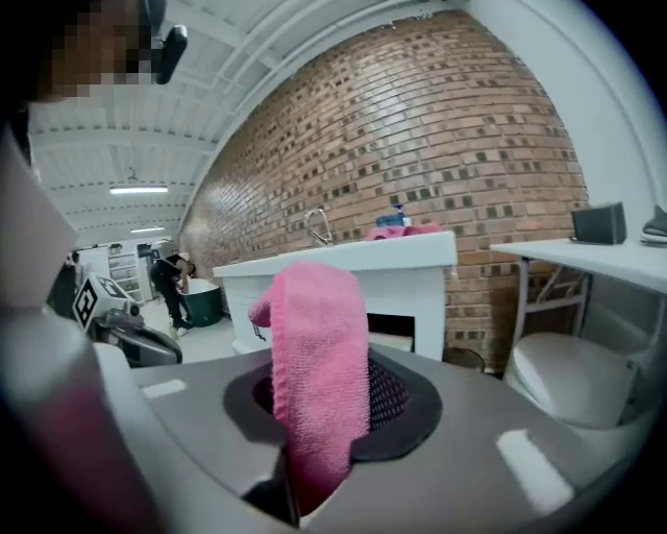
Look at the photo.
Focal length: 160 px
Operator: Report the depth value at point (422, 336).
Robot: approximately 26.1 centimeters
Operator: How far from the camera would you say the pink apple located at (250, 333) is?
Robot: This photo doesn't show any pink apple.
